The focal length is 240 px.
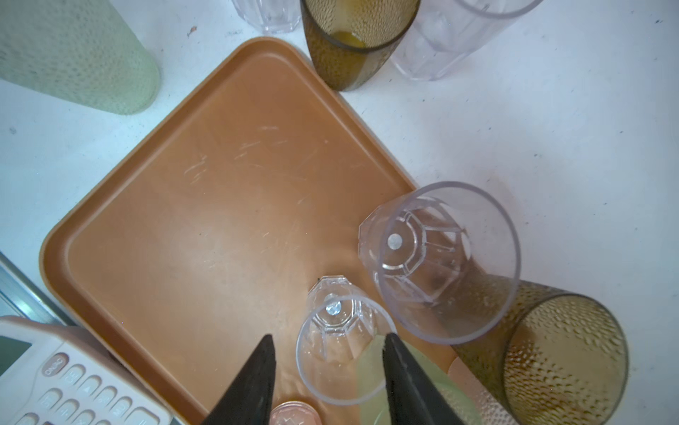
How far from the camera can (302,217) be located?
0.694 ft

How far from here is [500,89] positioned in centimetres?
22.8

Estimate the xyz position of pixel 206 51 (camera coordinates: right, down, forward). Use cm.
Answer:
(-10.3, -13.0, 20.6)

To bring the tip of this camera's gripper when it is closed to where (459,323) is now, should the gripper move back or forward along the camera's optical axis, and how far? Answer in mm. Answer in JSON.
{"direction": "forward", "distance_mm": 47}

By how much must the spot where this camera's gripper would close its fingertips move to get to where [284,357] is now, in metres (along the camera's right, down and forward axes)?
(-0.036, 0.071, 0.119)

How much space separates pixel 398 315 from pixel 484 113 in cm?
20.5

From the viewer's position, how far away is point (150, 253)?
0.663ft

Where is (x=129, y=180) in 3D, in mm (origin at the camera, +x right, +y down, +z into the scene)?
(-164, -25, 200)

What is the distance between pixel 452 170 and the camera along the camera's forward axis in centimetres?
22.6

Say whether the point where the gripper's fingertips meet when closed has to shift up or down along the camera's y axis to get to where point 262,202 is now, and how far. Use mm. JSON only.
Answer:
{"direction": "up", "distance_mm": 58}

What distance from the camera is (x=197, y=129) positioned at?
203mm

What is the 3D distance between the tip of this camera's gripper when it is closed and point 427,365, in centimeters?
10.2

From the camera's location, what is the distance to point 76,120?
199mm

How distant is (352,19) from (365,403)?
0.887 ft

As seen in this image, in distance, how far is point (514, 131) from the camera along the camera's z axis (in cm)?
23.0

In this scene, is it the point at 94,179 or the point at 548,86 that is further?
the point at 548,86

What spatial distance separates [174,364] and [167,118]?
195 millimetres

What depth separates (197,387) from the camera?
0.682 feet

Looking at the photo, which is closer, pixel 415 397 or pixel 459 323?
pixel 415 397

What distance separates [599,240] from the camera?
240 mm

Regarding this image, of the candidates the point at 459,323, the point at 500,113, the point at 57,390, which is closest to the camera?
the point at 459,323

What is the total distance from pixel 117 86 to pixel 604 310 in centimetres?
32.6

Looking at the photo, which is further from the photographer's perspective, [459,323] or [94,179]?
[94,179]

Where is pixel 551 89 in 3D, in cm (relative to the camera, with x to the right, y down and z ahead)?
(22.3, -11.2, 23.3)

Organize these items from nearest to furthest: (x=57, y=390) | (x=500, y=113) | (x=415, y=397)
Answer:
(x=415, y=397) → (x=57, y=390) → (x=500, y=113)

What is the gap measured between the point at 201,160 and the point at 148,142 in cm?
4.1

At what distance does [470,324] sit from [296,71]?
22.0 centimetres
